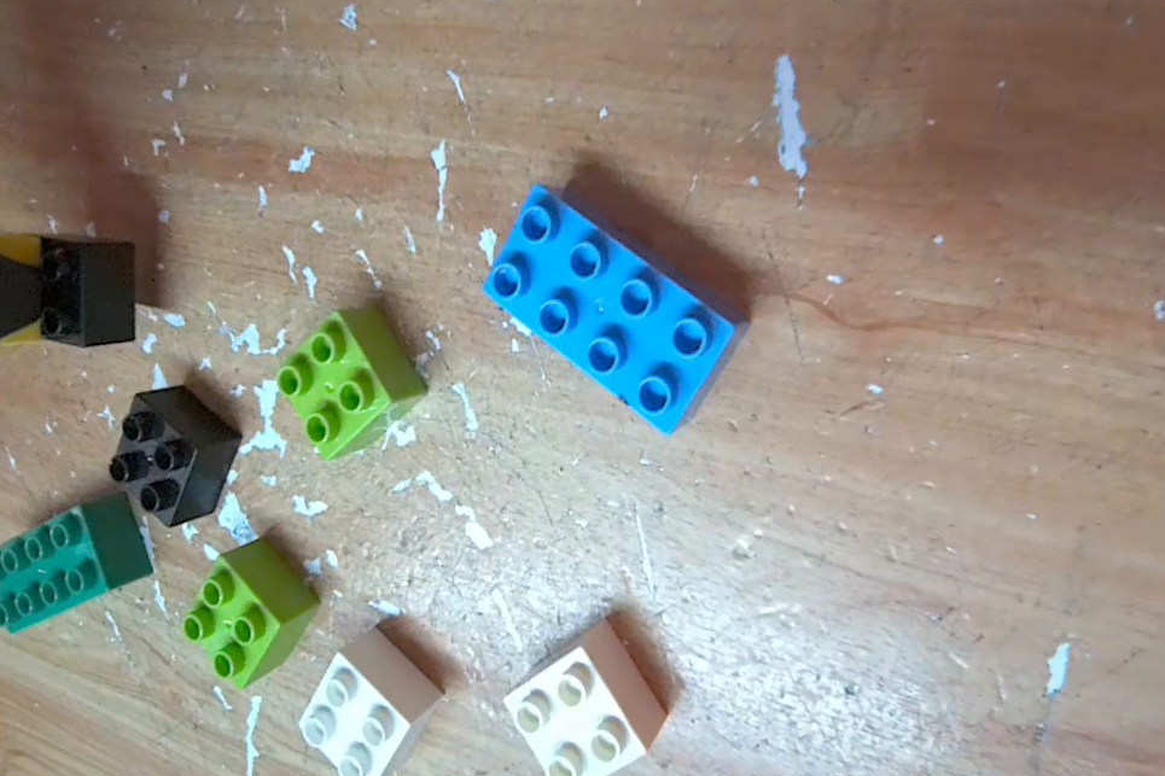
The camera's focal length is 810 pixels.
Operator: To pick up the white cube at pixel (589, 717), how wide is it across?
Robot: Approximately 3.7 cm.
